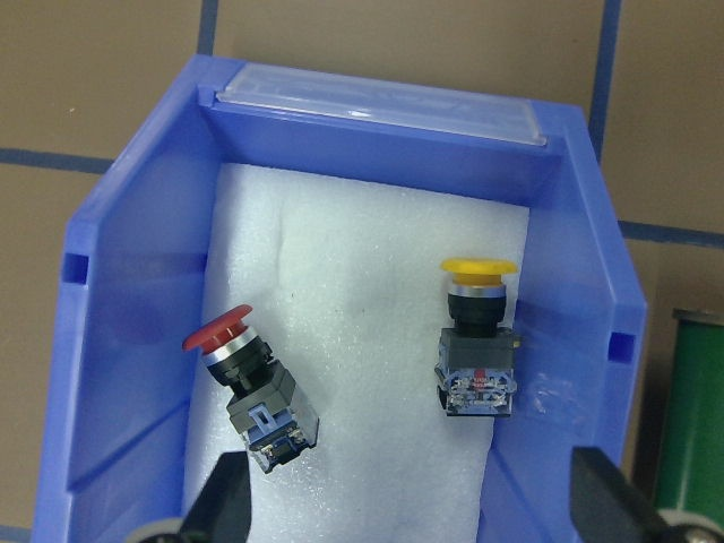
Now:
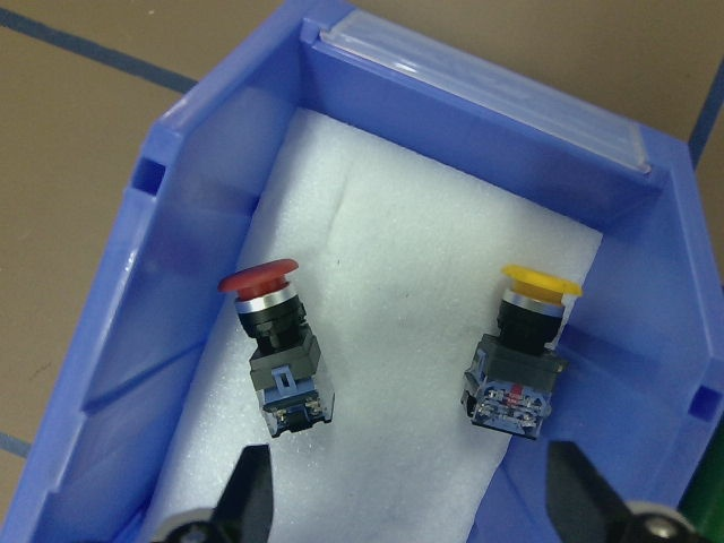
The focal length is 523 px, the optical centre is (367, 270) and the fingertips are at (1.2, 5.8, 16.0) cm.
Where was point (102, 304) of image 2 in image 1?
[63, 392]
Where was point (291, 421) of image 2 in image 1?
[279, 454]
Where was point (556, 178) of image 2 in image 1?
[470, 169]
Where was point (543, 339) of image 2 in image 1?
[494, 320]
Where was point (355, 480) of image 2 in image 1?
[359, 495]
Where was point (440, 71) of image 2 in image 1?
[336, 102]
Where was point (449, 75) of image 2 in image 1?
[343, 103]
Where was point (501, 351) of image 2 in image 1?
[456, 341]
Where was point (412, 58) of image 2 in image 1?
[307, 96]
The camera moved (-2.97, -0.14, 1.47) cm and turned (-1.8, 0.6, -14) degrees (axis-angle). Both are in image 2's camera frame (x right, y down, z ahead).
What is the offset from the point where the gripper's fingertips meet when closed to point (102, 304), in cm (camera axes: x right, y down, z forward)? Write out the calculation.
Match in image 1: (63, 392)
Lens distortion: small
Without the rotation = (63, 392) rotated by (1.8, -0.6, 14) degrees = (38, 298)
Disparity in x = 38 - 102 = -64 px
Pixels from centre = 38 - 367 = -329 px
Depth = (focal length * move right - pixels from centre * move ahead) / disparity = (523 * (-2.97) - (-329) * 1.47) / (-64) = (-1553.31 - (-483.63)) / (-64) = -1069.68 / (-64) = 16.7 cm
Right of the camera = (x - centre x) * depth / focal length = (102 - 367) * 16.7 / 523 = -8.5 cm
Down from the camera = (y - centre y) * depth / focal length = (304 - 270) * 16.7 / 523 = 1.1 cm
Offset = (right, down, depth) - fingertips = (-8.5, 1.1, 16.7) - (1.2, 5.8, 16.0) = (-9.7, -4.7, 0.7) cm
Between the fingers? no
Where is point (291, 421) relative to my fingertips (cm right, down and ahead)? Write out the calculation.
Match in image 1: (279, 454)
Lens distortion: small
Without the rotation = (279, 454) rotated by (1.8, -0.6, 14) degrees = (235, 409)
Disparity in x = 235 - 291 = -56 px
Pixels from centre = 235 - 367 = -132 px
Depth = (focal length * move right - pixels from centre * move ahead) / disparity = (523 * (-2.97) - (-132) * 1.47) / (-56) = (-1553.31 - (-194.04)) / (-56) = -1359.27 / (-56) = 24.3 cm
Right of the camera = (x - centre x) * depth / focal length = (291 - 367) * 24.3 / 523 = -3.5 cm
Down from the camera = (y - centre y) * depth / focal length = (421 - 270) * 24.3 / 523 = 7.0 cm
Offset = (right, down, depth) - fingertips = (-3.5, 7.0, 24.3) - (1.2, 5.8, 16.0) = (-4.7, 1.2, 8.3) cm
Between the fingers? no
